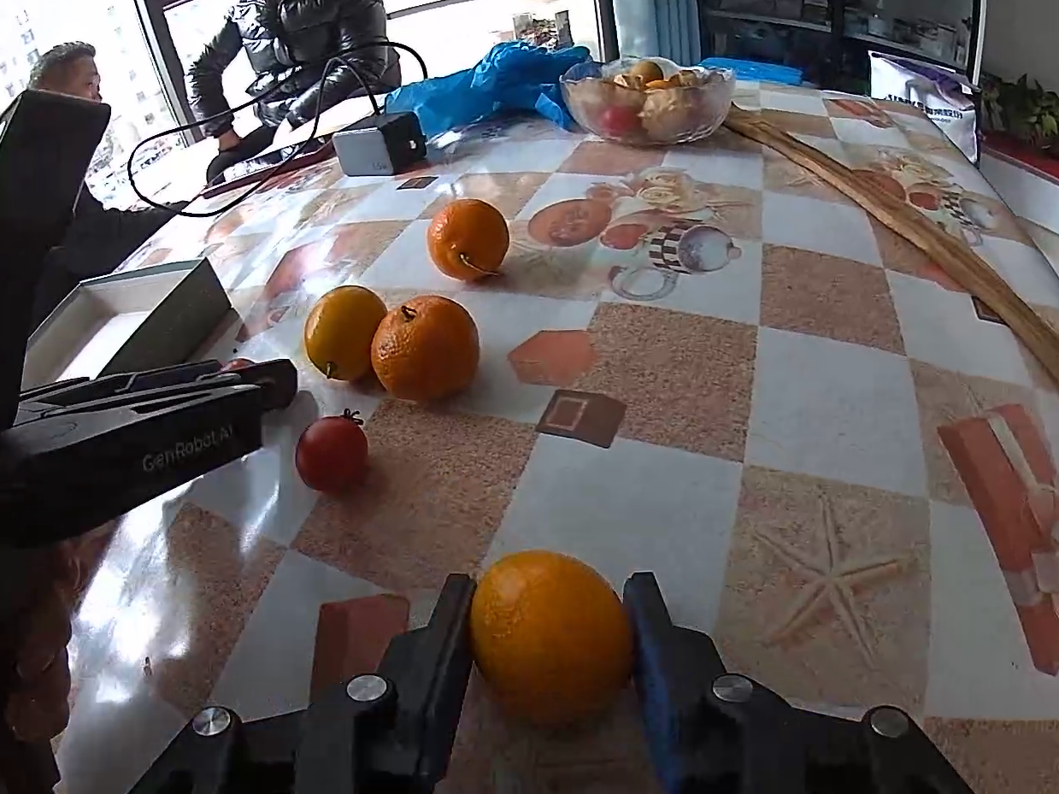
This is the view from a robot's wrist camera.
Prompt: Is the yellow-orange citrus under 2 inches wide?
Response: Yes.

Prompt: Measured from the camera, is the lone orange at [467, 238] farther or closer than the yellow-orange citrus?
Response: Farther.

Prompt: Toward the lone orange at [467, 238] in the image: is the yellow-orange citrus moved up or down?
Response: Up.

